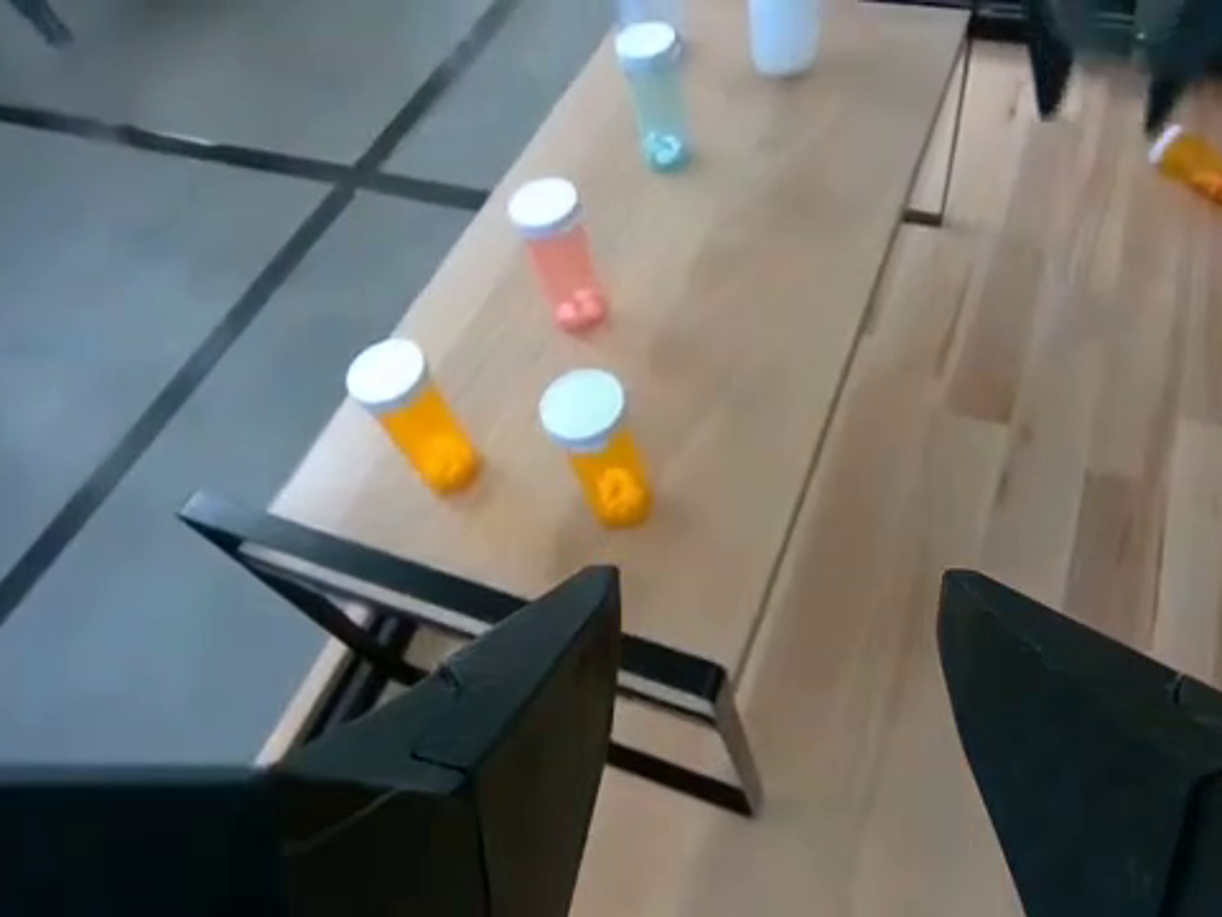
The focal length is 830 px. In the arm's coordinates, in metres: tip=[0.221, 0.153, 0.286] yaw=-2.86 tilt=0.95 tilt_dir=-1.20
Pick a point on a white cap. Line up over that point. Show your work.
White cap: at (581, 403)
Going straight down, the gripper lands at: (835, 898)
Error right in the image ~ -0.065 m
Error up in the image ~ 0.113 m
Image right, in the arm's axes = (cos(yaw), sin(yaw)) = (cos(-2.86), sin(-2.86)) = (-0.961, -0.278)
Image up, in the arm's axes = (-sin(yaw), cos(yaw)) = (0.278, -0.961)
Move = error right * image right + error up * image up = -0.065 * (-0.961, -0.278) + 0.113 * (0.278, -0.961) = (0.094, -0.091) m
Target = tip + move = (0.221, 0.153) + (0.094, -0.091) = (0.315, 0.062) m
Distance to move = sqrt(0.094**2 + (-0.091)**2) = 0.131 m
Lined up before moving (within 0.02 m)? 0.131 >= 0.02, so no
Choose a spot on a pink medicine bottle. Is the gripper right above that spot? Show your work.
Pink medicine bottle: at (543, 207)
Going straight down, the gripper lands at: (835, 898)
Error right in the image ~ -0.089 m
Error up in the image ~ 0.205 m
Image right, in the arm's axes = (cos(yaw), sin(yaw)) = (cos(-2.86), sin(-2.86)) = (-0.961, -0.278)
Image up, in the arm's axes = (-sin(yaw), cos(yaw)) = (0.278, -0.961)
Move = error right * image right + error up * image up = -0.089 * (-0.961, -0.278) + 0.205 * (0.278, -0.961) = (0.143, -0.172) m
Target = tip + move = (0.221, 0.153) + (0.143, -0.172) = (0.364, -0.019) m
Distance to move = sqrt(0.143**2 + (-0.172)**2) = 0.224 m
Lined up (within 0.02 m)? 0.224 >= 0.02, so no
